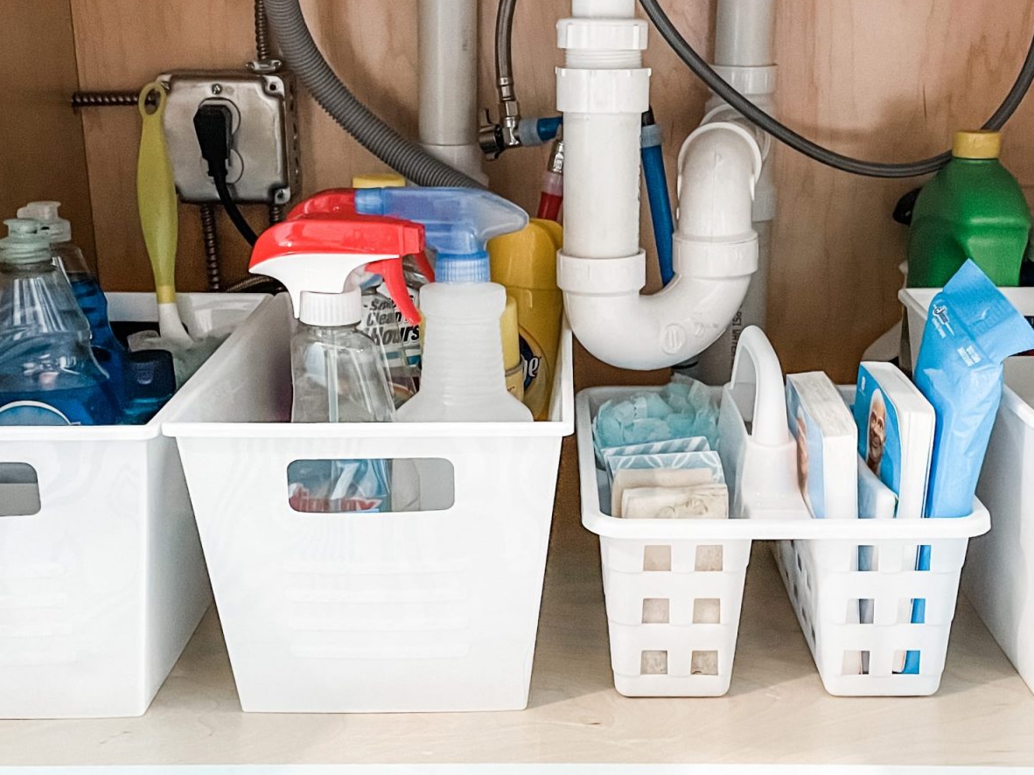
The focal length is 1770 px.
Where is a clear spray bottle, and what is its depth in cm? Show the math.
Pixel: (337, 342)
Opposite edges: (333, 216), (341, 510)
Apparent size = √((341 - 333)² + (510 - 216)²) = 294 px
Actual size ≈ 16.0 cm
Distance = focal length × actual size / apparent size = 1770 × 16.0 / 294 = 96.3 cm
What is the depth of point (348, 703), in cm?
97.1
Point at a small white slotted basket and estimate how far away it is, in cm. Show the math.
Pixel: (817, 569)
Opposite edges: (581, 516), (953, 616)
Apparent size = √((953 - 581)² + (616 - 516)²) = 385 px
Actual size ≈ 21.2 cm
Distance = focal length × actual size / apparent size = 1770 × 21.2 / 385 = 97.5 cm
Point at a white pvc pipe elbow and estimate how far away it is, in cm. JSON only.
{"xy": [615, 173], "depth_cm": 102.4}
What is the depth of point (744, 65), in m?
1.220
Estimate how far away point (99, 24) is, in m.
1.308
